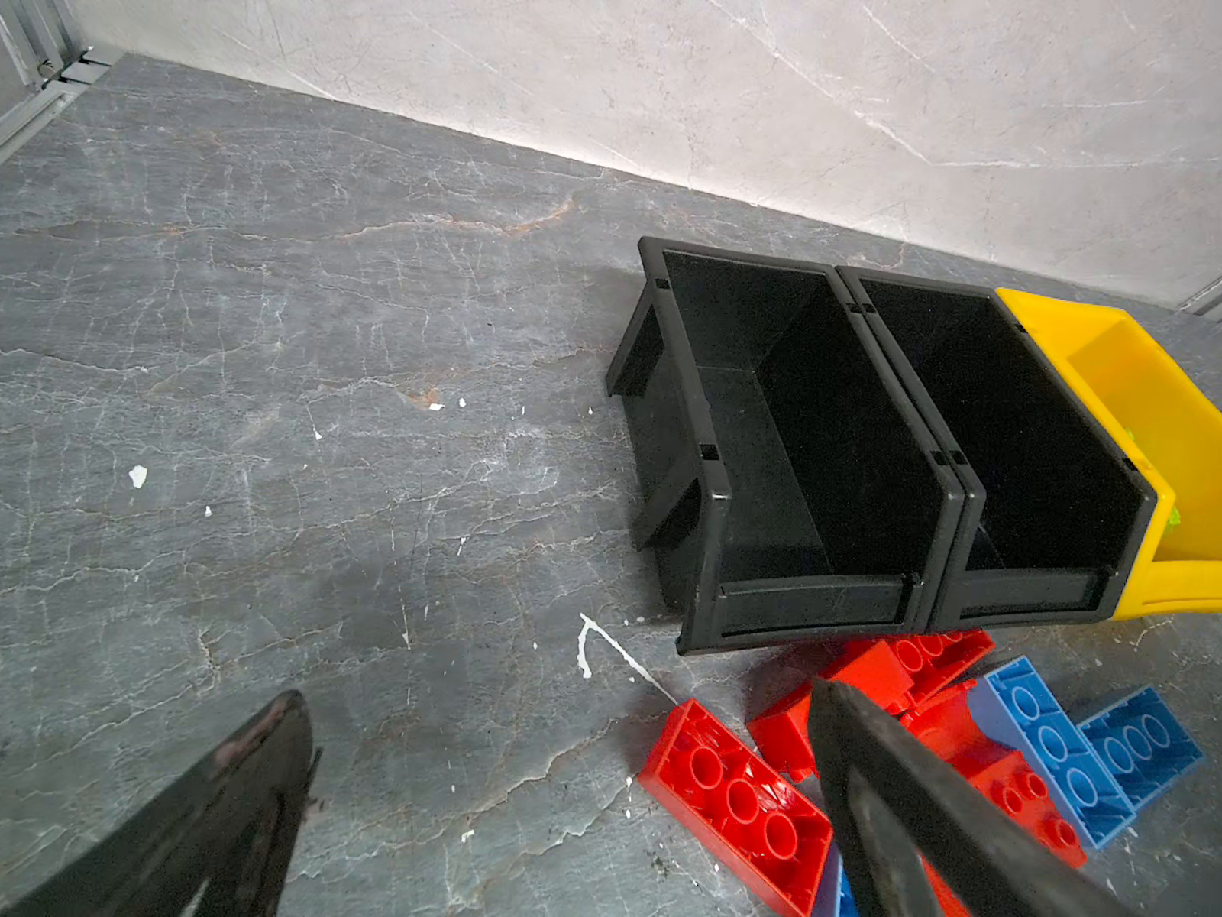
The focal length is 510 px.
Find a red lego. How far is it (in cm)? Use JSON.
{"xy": [724, 794], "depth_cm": 19.0}
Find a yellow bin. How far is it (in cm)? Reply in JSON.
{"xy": [1157, 425], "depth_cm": 33.1}
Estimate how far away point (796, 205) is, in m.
0.521
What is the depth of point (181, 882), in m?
0.065
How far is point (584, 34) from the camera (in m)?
0.410
